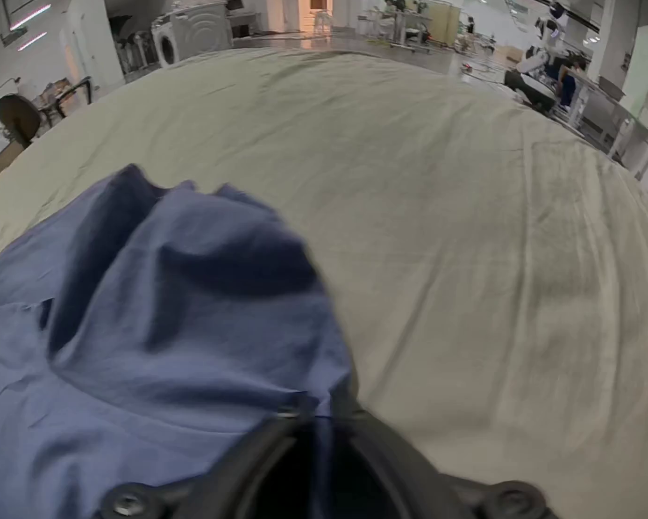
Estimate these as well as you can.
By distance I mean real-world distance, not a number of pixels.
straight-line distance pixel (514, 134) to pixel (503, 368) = 36 centimetres
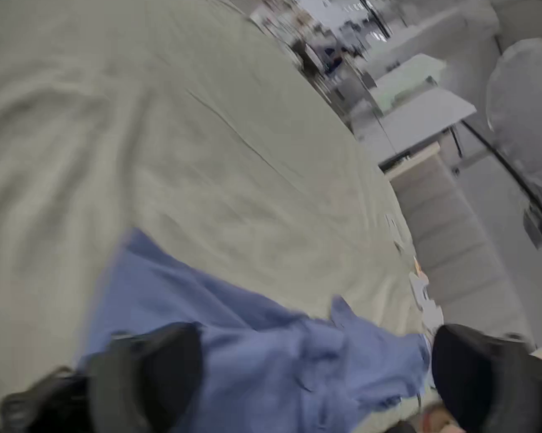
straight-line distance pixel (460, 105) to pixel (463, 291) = 295 centimetres
